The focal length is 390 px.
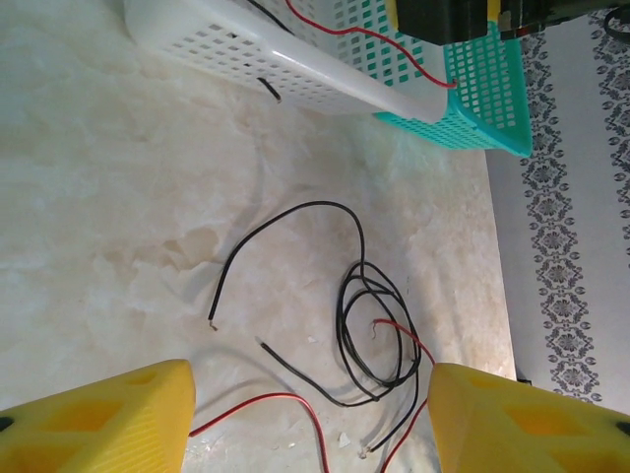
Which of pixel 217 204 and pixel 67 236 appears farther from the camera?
pixel 217 204

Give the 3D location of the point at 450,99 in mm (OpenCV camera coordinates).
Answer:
(125, -123, 338)

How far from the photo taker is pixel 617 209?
618mm

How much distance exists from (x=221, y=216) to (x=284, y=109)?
12.0 centimetres

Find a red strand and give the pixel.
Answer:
(283, 395)

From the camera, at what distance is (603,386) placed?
0.637m

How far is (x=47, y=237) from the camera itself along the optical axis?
199 mm

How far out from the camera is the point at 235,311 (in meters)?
0.276

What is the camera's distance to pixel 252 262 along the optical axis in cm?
29.2

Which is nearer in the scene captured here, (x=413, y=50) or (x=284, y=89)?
(x=284, y=89)

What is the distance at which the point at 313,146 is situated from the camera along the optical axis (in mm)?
358

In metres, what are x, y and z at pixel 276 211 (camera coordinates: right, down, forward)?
(-0.026, -0.023, 0.315)

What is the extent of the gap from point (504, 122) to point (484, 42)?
12.3cm

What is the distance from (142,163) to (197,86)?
75 millimetres

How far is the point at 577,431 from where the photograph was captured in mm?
63

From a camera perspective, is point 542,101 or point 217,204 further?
point 542,101

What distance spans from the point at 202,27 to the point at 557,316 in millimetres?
735

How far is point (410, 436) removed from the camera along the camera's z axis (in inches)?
16.26
